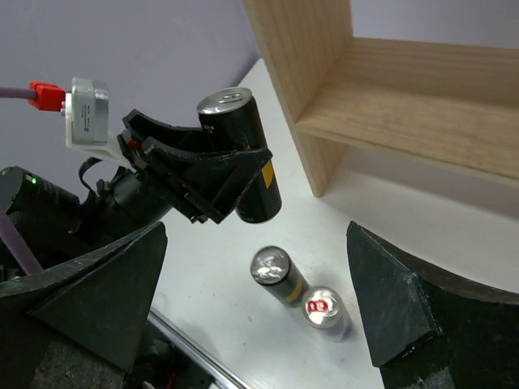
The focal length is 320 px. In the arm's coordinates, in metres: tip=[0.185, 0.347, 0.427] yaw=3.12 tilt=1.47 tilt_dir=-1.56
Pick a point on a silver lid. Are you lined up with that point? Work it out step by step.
Silver lid: at (229, 99)
Where the gripper would land if lowered vertically: (355, 349)
Offset right in the picture: about -0.051 m
Offset up in the picture: about 0.172 m
Picture right, in the arm's axes = (cos(yaw), sin(yaw)) = (cos(3.12), sin(3.12)) = (-1.000, 0.022)
Picture up, in the arm's axes = (-sin(yaw), cos(yaw)) = (-0.022, -1.000)
Move = offset right * picture right + offset up * picture up = -0.051 * (-1.000, 0.022) + 0.172 * (-0.022, -1.000) = (0.047, -0.173) m
New position = tip + move = (0.185, 0.347) + (0.047, -0.173) = (0.232, 0.174) m
Distance to move = sqrt(0.047^2 + (-0.173)^2) = 0.179 m
Lined up (within 0.02 m)? 0.179 >= 0.02, so no
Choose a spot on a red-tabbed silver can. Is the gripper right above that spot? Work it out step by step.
Red-tabbed silver can: at (325, 312)
Where the gripper would land if lowered vertically: (355, 349)
Offset right in the picture: about -0.018 m
Offset up in the picture: about 0.027 m
Picture right, in the arm's axes = (cos(yaw), sin(yaw)) = (cos(3.12), sin(3.12)) = (-1.000, 0.022)
Picture up, in the arm's axes = (-sin(yaw), cos(yaw)) = (-0.022, -1.000)
Move = offset right * picture right + offset up * picture up = -0.018 * (-1.000, 0.022) + 0.027 * (-0.022, -1.000) = (0.017, -0.027) m
New position = tip + move = (0.185, 0.347) + (0.017, -0.027) = (0.202, 0.320) m
Distance to move = sqrt(0.017^2 + (-0.027)^2) = 0.032 m
Lined up (within 0.02 m)? 0.032 >= 0.02, so no
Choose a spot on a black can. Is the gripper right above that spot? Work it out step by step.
Black can: at (272, 267)
Where the gripper would land if lowered vertically: (355, 349)
Offset right in the picture: about -0.080 m
Offset up in the picture: about 0.085 m
Picture right, in the arm's axes = (cos(yaw), sin(yaw)) = (cos(3.12), sin(3.12)) = (-1.000, 0.022)
Picture up, in the arm's axes = (-sin(yaw), cos(yaw)) = (-0.022, -1.000)
Move = offset right * picture right + offset up * picture up = -0.080 * (-1.000, 0.022) + 0.085 * (-0.022, -1.000) = (0.078, -0.087) m
New position = tip + move = (0.185, 0.347) + (0.078, -0.087) = (0.263, 0.260) m
Distance to move = sqrt(0.078^2 + (-0.087)^2) = 0.117 m
Lined up (within 0.02 m)? 0.117 >= 0.02, so no
